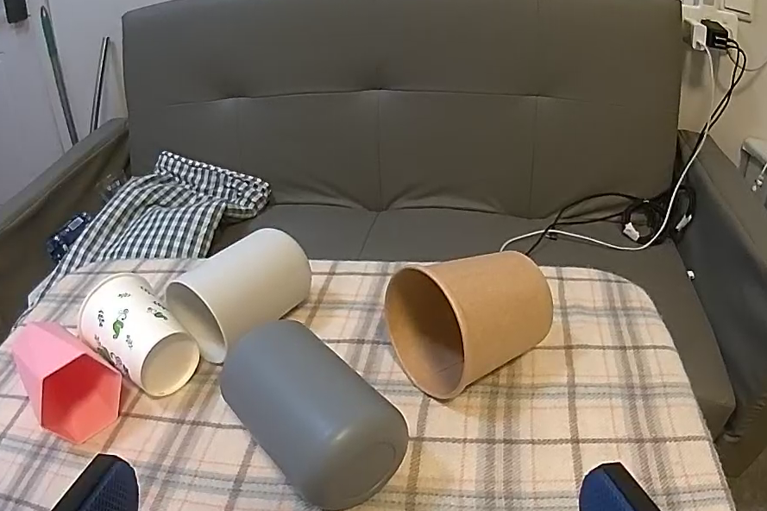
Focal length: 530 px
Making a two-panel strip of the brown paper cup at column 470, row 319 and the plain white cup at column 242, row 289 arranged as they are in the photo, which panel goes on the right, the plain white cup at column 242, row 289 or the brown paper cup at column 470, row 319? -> the brown paper cup
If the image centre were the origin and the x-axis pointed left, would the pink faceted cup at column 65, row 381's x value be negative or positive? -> positive
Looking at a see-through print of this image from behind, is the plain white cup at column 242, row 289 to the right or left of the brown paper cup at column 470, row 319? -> right
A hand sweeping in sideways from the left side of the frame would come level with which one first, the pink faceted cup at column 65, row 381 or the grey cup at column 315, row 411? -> the pink faceted cup
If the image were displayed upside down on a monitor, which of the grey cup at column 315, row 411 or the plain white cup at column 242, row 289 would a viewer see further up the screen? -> the grey cup
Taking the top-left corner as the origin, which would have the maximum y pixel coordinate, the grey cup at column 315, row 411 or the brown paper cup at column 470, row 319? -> the grey cup
